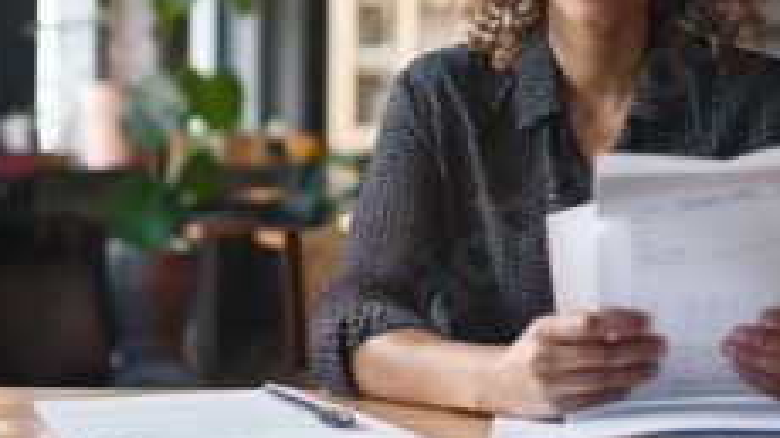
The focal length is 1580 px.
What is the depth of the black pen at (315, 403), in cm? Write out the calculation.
Edges: (263, 385), (356, 425)
Real size across the view ~ 8.2 cm
Size in pixels = sqrt((356 - 263)**2 + (425 - 385)**2) = 101 px
Depth = focal length * real size / size in pixels = 1580 * 8.2 / 101 = 128.3 cm
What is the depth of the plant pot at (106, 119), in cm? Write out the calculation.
Edges: (102, 79), (109, 168)
Real size across the view ~ 33.2 cm
Size in pixels = sqrt((109 - 102)**2 + (168 - 79)**2) = 89 px
Depth = focal length * real size / size in pixels = 1580 * 33.2 / 89 = 589.4 cm
